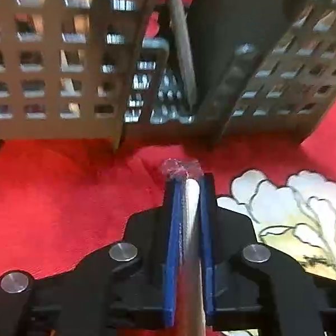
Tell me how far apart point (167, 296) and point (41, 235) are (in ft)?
0.246

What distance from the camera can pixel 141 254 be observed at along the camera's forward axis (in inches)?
3.36

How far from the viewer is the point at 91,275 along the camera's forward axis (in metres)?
0.078

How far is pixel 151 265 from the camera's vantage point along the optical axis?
0.083m

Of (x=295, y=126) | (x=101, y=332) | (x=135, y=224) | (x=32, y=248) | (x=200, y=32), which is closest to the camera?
(x=101, y=332)

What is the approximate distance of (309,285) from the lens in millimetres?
71

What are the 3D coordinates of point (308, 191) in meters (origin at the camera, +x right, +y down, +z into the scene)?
(0.074, 0.014, 0.176)

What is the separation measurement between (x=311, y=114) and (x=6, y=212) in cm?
15.8

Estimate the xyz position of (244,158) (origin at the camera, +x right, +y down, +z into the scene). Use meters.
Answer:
(0.039, -0.004, 0.174)

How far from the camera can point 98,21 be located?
0.096 metres

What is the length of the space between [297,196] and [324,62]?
7.0 centimetres

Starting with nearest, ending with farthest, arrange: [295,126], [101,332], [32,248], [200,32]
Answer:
[101,332] < [32,248] < [200,32] < [295,126]

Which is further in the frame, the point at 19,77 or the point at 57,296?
the point at 19,77

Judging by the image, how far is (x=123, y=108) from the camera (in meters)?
0.136

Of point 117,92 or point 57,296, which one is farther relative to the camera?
point 117,92

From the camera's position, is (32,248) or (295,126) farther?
(295,126)

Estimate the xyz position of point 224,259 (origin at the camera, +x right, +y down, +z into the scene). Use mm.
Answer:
(13, 23, 83)

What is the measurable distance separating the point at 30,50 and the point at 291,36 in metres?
0.095

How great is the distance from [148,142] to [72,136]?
36mm

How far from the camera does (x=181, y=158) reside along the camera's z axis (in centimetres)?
16.5

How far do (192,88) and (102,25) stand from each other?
6.9 cm

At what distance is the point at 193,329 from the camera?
98 millimetres

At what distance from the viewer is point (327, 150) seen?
193 millimetres
